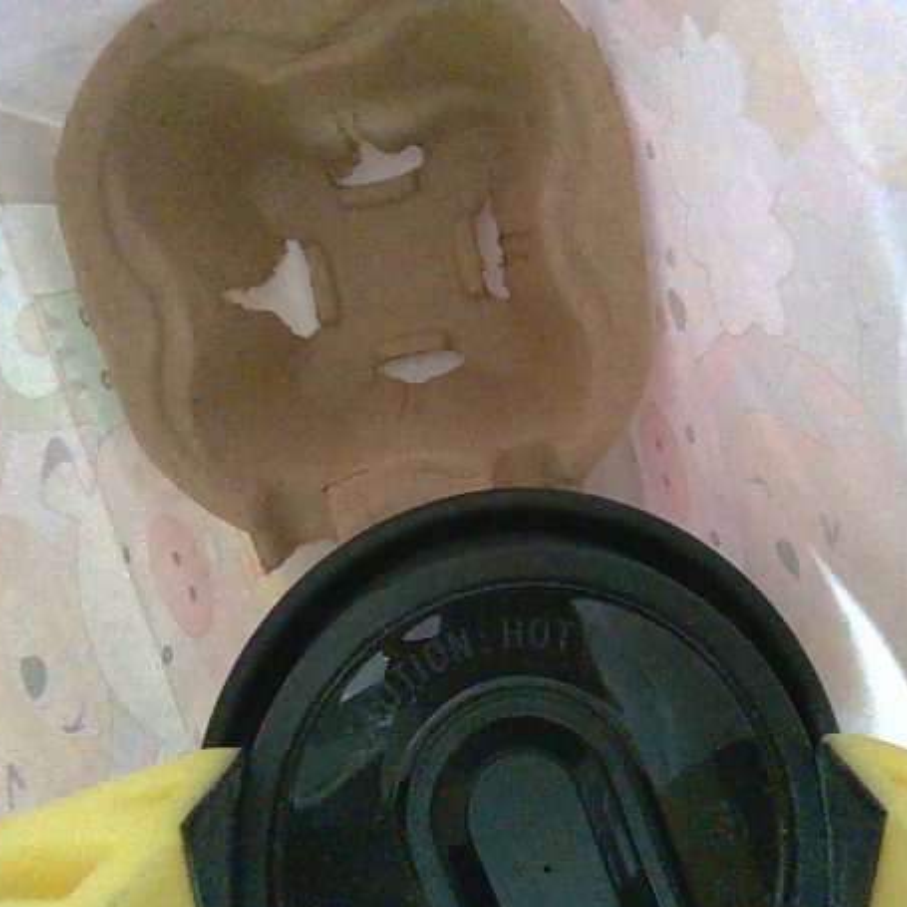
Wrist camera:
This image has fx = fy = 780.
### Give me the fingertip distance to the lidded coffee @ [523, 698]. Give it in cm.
Distance is 1.5 cm.

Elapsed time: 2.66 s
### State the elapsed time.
2.66 s

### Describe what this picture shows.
A yellow-fingered gripper is at a glossy black lid with raised lettering, next to a brown molded piece with four torn slots, on a pastel surface printed with cartoon faces.

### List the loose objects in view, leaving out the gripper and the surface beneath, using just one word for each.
lid, tray

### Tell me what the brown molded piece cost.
The photo can't show what the brown molded piece cost.

